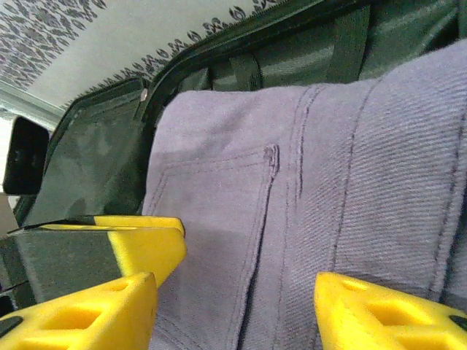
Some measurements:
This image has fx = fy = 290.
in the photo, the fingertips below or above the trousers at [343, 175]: Below.
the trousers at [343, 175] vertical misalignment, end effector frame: 29 millimeters up.
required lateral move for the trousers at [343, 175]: Right.
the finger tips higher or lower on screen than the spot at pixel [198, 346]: Higher.
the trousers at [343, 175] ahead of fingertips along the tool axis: 23 millimeters.
